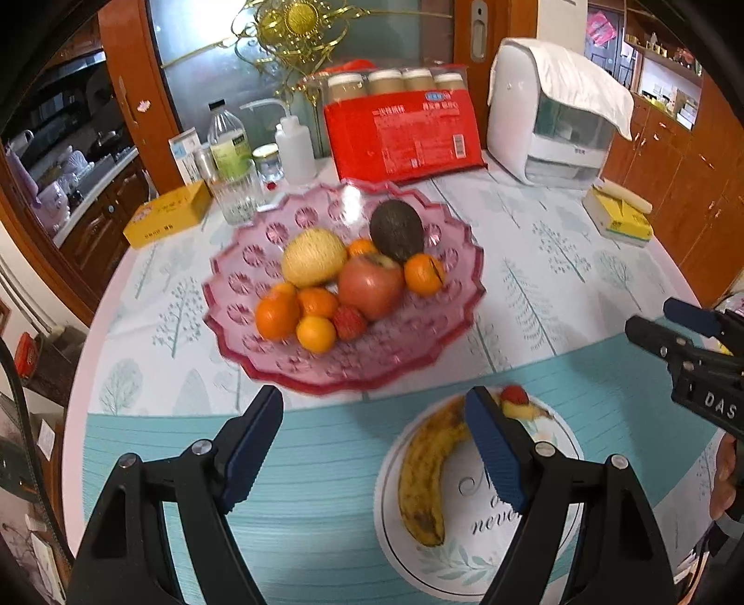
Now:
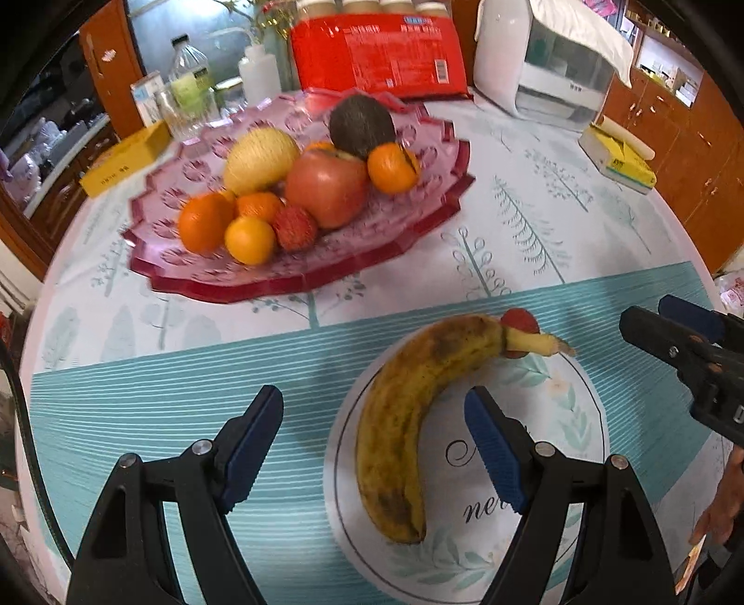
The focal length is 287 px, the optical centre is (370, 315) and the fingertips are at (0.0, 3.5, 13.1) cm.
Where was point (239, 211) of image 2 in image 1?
[304, 307]
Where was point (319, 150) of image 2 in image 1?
[365, 257]
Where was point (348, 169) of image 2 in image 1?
[389, 277]
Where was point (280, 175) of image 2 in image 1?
[333, 274]
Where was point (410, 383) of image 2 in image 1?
[436, 441]
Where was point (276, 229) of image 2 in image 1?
[336, 326]
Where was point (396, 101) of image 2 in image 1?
[423, 195]
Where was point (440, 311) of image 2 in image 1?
[457, 386]
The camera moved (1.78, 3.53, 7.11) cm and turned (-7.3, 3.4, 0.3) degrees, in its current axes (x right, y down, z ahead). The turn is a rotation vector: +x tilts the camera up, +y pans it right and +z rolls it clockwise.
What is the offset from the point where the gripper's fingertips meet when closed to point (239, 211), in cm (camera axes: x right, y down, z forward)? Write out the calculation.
In image 1: (304, 307)
Lens distortion: too large to triangulate
Depth by eye ~ 18.4 cm
Right of the camera ~ -9.6 cm
Down from the camera ~ -7.6 cm
From the fingertips = (right, down, depth) - fingertips = (-9.6, -7.6, 18.4) - (0.0, 3.5, 13.1) = (-9.6, -11.1, 5.3) cm
Between the fingers? no
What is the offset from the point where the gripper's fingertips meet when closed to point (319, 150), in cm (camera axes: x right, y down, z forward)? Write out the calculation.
In image 1: (365, 257)
Lens distortion: too large to triangulate
Depth by eye ~ 18.9 cm
Right of the camera ~ -3.8 cm
Down from the camera ~ -12.5 cm
From the fingertips = (right, down, depth) - fingertips = (-3.8, -12.5, 18.9) - (0.0, 3.5, 13.1) = (-3.8, -16.0, 5.8) cm
Between the fingers? no
